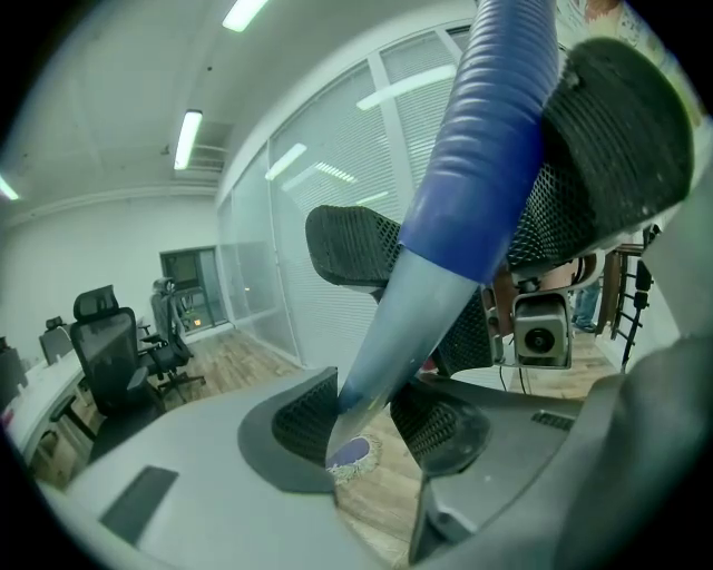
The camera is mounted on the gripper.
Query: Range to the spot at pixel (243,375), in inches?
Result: 61.7 inches
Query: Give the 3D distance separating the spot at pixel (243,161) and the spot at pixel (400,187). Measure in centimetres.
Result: 229.0 centimetres
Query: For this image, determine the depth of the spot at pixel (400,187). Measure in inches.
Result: 29.2 inches
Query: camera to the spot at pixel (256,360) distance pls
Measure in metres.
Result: 1.886 metres
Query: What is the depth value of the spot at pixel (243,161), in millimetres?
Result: 1649 millimetres
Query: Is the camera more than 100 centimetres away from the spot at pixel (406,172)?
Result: no
